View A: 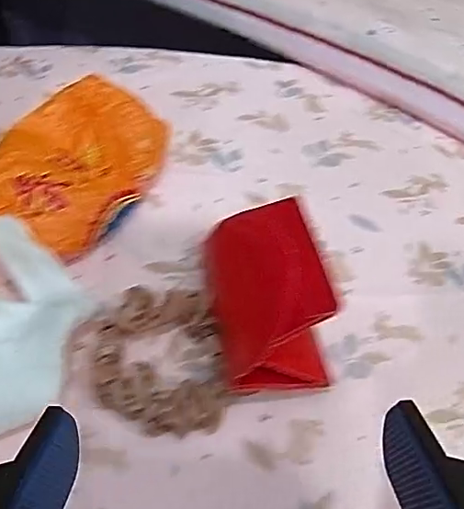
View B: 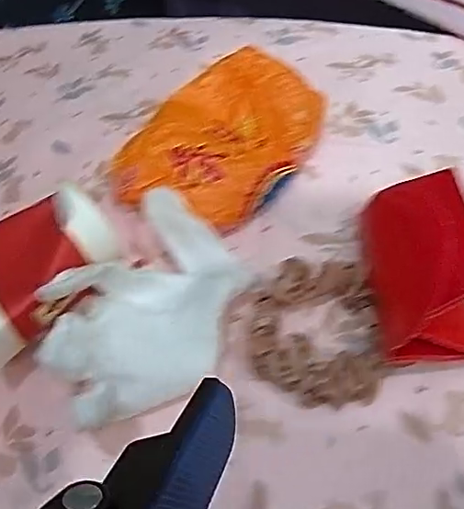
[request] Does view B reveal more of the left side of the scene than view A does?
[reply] yes
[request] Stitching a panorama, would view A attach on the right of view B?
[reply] yes
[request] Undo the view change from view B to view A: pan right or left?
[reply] left
